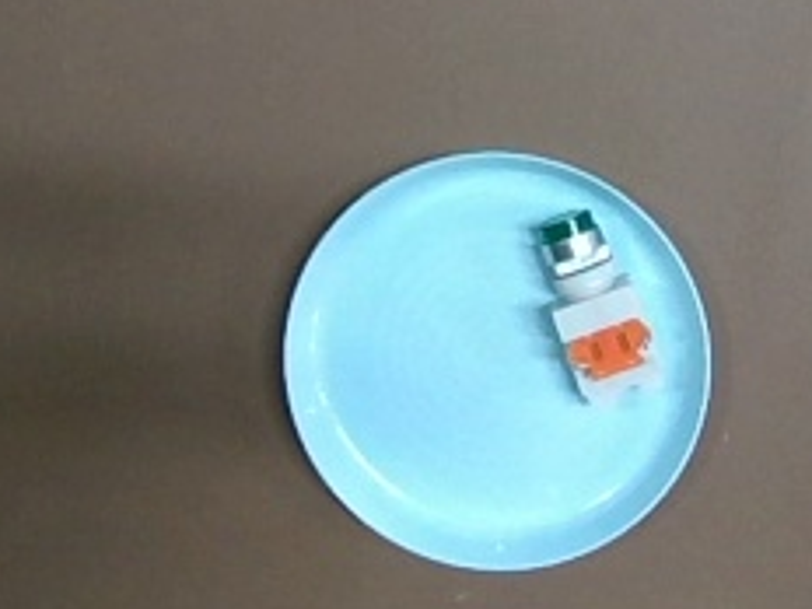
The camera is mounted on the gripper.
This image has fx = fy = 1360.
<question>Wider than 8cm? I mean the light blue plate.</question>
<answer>yep</answer>
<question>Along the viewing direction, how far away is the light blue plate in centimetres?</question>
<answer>around 60cm</answer>
